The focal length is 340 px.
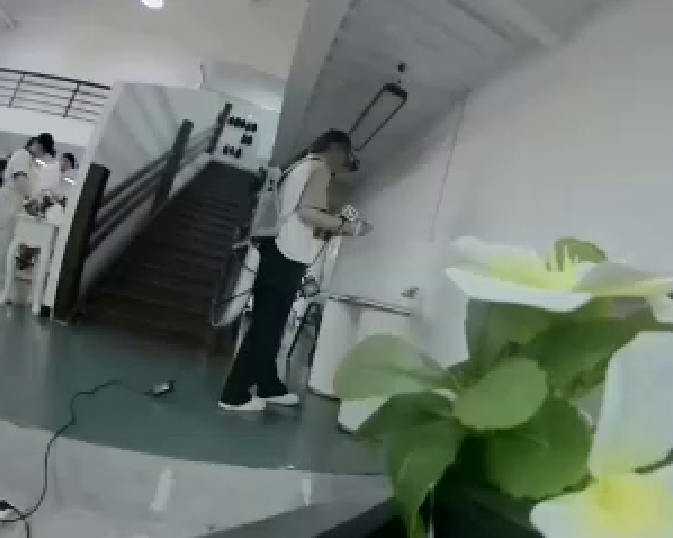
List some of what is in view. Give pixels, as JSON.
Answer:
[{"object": "flowers", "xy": [588, 424]}]

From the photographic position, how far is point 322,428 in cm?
176.2

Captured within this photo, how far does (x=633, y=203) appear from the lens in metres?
0.914

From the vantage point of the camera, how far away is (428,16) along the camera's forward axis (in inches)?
77.56

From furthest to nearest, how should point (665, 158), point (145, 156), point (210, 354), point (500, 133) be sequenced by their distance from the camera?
point (145, 156) > point (210, 354) > point (500, 133) > point (665, 158)

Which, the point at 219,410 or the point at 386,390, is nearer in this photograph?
the point at 386,390

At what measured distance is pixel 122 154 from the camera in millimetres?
3170

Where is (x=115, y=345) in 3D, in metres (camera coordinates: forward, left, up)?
(2.428, 1.680, -0.514)

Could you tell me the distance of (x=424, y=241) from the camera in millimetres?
2460

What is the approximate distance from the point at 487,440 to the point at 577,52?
7.041ft

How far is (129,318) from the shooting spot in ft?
9.503

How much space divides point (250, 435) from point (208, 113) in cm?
560.5

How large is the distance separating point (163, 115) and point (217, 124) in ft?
8.708

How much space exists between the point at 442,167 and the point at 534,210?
1237 millimetres

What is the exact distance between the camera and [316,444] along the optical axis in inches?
60.26

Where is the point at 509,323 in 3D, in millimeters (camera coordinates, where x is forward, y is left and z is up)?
(94, -53, -16)

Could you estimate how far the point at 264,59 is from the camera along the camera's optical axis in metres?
4.924

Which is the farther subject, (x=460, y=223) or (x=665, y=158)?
(x=460, y=223)
